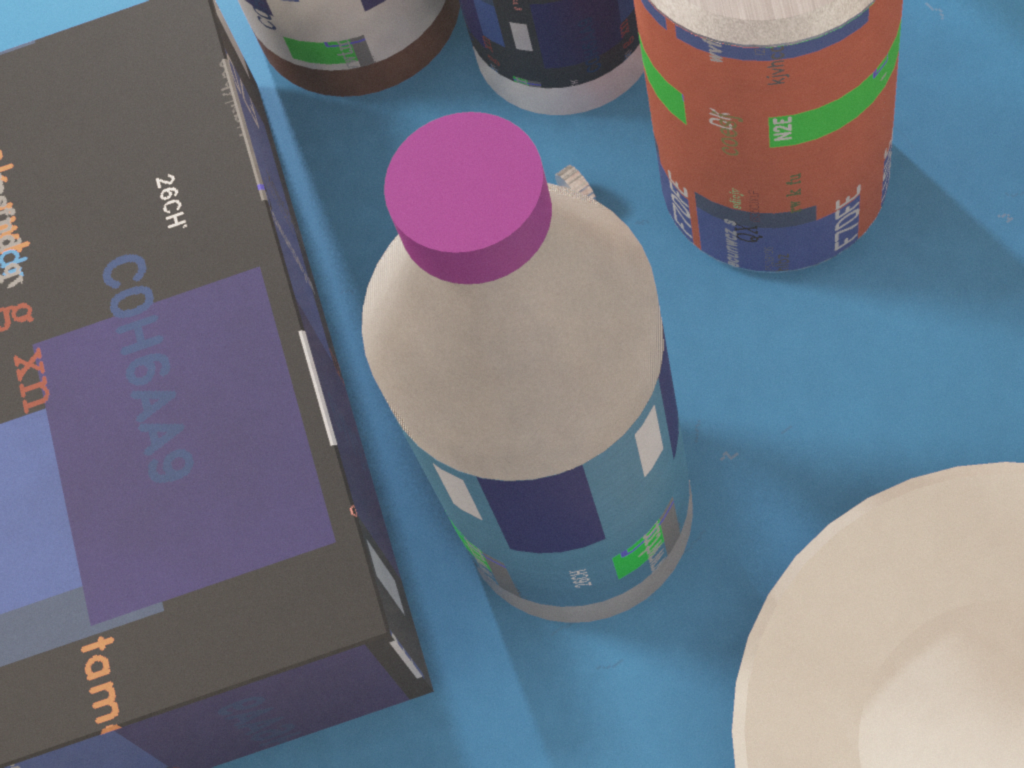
Where along the depth axis is the bottle located at column 529, row 372, counting from the camera?
1: 776 mm
2: 363 mm

2

I need to know which is nearer the camera, pixel column 693, row 21 or pixel column 748, row 557.
1: pixel column 693, row 21
2: pixel column 748, row 557

1

Distance of pixel column 147, row 111 from the lens?
1: 509 mm
2: 739 mm

1

how far away is pixel column 719, row 274 from the camera in this shot
1: 525 mm
2: 1072 mm

1

I need to know if pixel column 142, row 390 is closer than 230 mm to the camera.
1: Yes
2: No

2

Compare the depth of pixel column 205, row 407 and pixel column 461, row 406. Which is farther?
1: pixel column 461, row 406
2: pixel column 205, row 407

2

Roughly how far is pixel column 748, row 557 from the bottle located at column 529, row 372 in the actual scene?
1: 566 mm
2: 148 mm
3: 290 mm
4: 76 mm

2

